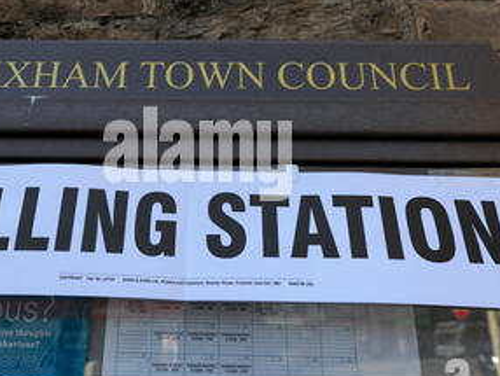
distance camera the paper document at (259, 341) 63.3 centimetres
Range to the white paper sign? 63.9 centimetres
